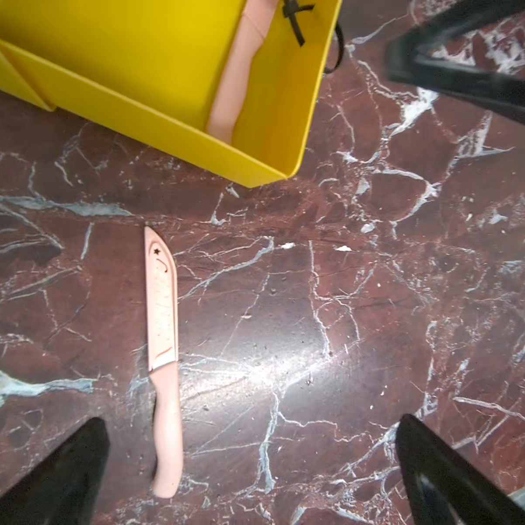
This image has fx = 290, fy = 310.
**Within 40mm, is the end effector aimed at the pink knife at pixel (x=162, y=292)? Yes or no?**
no

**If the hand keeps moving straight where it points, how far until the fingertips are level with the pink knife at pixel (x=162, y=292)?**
about 0.099m

